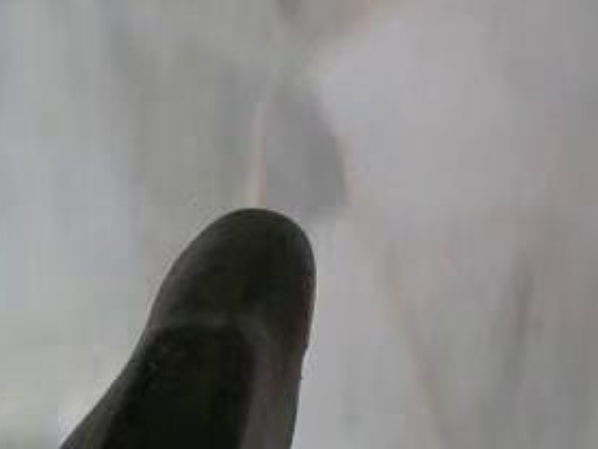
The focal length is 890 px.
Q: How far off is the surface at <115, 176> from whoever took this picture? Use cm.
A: 73.9 cm
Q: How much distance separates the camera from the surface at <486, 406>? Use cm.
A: 64.1 cm
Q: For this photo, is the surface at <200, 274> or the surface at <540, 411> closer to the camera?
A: the surface at <200, 274>
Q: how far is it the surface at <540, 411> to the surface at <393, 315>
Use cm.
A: 13.2 cm
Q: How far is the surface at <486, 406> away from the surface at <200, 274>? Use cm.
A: 58.6 cm
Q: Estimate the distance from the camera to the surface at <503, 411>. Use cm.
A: 63.8 cm
